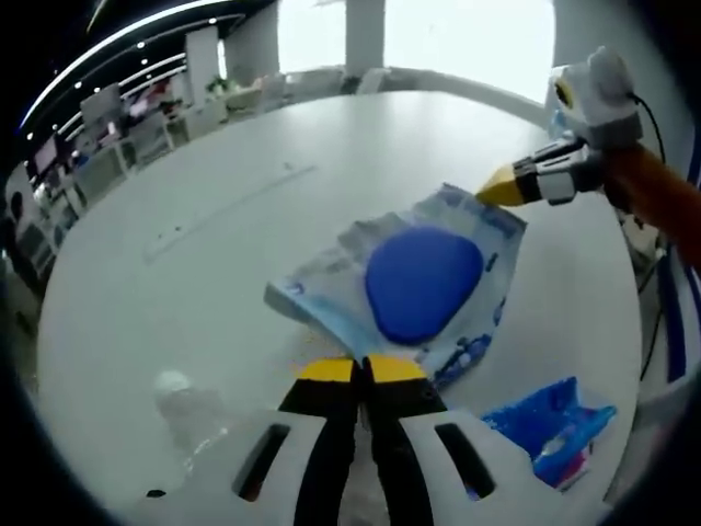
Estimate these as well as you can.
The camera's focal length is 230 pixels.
> How far is it from the surface at (528, 175) over to the surface at (403, 159) (millimeters)?
253 millimetres
> At what distance from the camera does the surface at (403, 159) appear (millimeters)?
368 millimetres
> Need depth of the surface at (441, 247) from the camera. I need it in millimeters.
176 millimetres
> I want to know how far the surface at (332, 385) is from the camera. I need it in millimeters.
84 millimetres
> Depth estimate for the surface at (319, 98), please. I need it in millimeters.
1964 millimetres
> Of the surface at (196, 247) and the surface at (528, 175), which has the smaller depth?
the surface at (528, 175)
> What is the distance between the camera and the surface at (241, 178) (millimeters)?
330 millimetres
